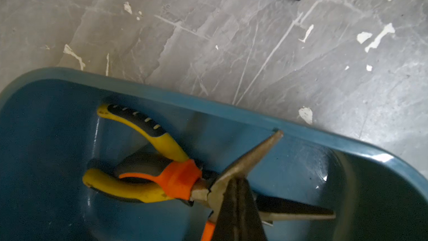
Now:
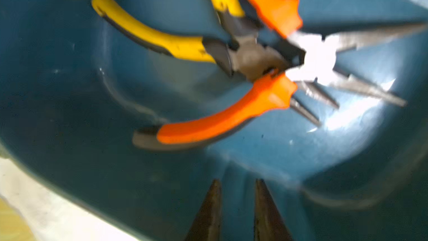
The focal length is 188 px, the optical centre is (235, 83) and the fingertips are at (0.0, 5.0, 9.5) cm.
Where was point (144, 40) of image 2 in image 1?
[121, 197]
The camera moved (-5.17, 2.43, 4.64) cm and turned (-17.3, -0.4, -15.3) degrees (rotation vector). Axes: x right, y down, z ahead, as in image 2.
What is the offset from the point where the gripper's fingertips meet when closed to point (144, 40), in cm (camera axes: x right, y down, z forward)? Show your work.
In image 1: (121, 197)
Lens distortion: small, but non-square pixels can throw off triangulation
Estimated depth ~ 11.6 cm
Right of the camera ~ -5.6 cm
Down from the camera ~ -2.5 cm
From the fingertips = (right, down, depth) - fingertips = (-5.6, -2.5, 11.6) - (0.0, 5.0, 9.5) = (-5.6, -7.5, 2.1) cm
Between the fingers? no
